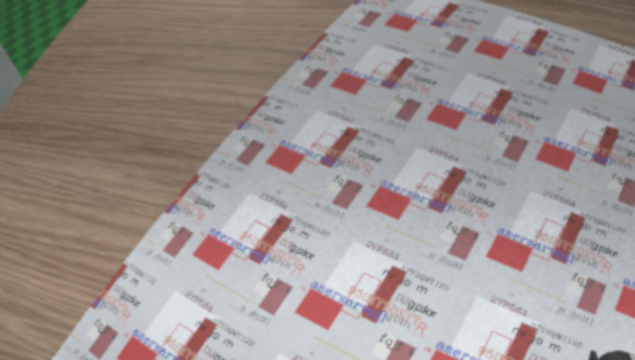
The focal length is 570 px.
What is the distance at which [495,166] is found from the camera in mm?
223

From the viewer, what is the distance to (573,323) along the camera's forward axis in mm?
177

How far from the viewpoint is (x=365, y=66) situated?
27.3 cm

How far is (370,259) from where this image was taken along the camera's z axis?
209 mm

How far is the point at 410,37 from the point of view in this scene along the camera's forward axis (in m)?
0.28

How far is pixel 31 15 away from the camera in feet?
6.63

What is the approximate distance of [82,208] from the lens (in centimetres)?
25.3

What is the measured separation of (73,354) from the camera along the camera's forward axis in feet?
0.68

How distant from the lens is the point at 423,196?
22.1 cm
